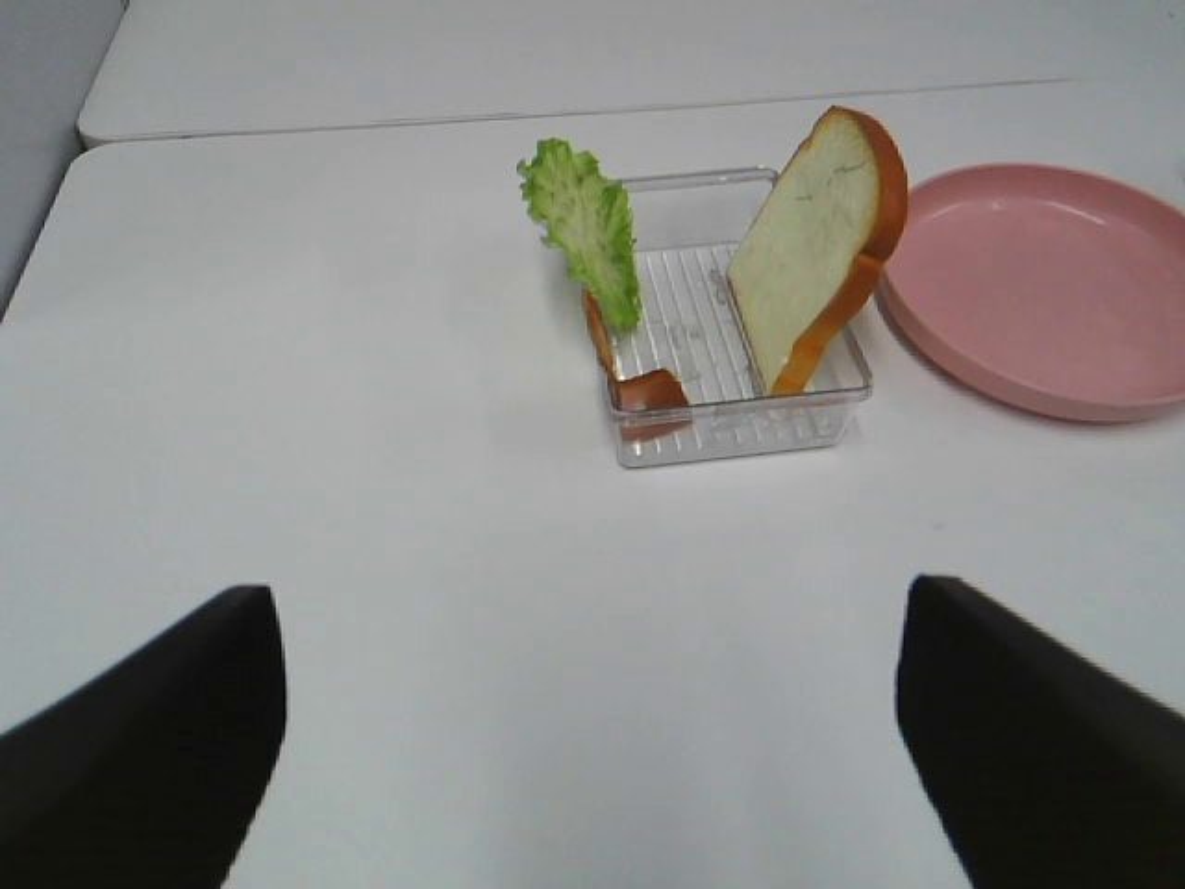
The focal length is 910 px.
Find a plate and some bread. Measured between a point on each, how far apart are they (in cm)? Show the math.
Plate: at (1034, 278), depth: about 57.3 cm
Bread: at (821, 239), depth: about 47.1 cm
Offset across the image: about 15.8 cm
Depth offset = 57.3 - 47.1 = 10.2 cm
Straight-line distance = sqrt(offset across the image^2 + depth offset^2) = sqrt(15.8^2 + 10.2^2) = 18.8 cm
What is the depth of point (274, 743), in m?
0.12
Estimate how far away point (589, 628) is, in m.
0.42
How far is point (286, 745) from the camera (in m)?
0.38
